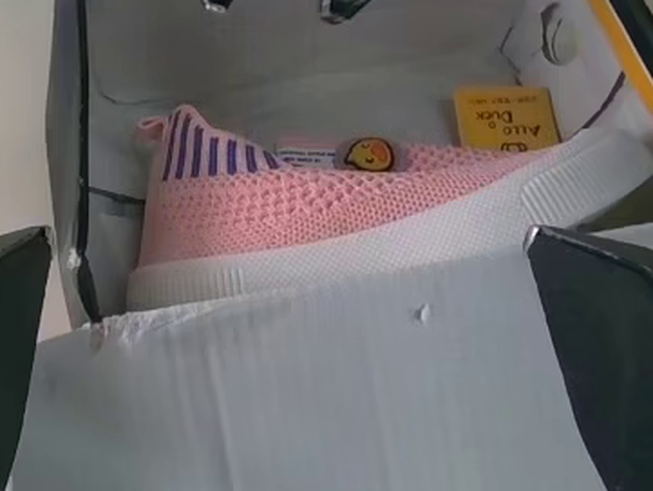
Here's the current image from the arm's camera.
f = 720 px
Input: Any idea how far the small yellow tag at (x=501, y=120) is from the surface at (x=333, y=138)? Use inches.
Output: 2.3 inches
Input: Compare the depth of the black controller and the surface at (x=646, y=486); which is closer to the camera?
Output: not in the image
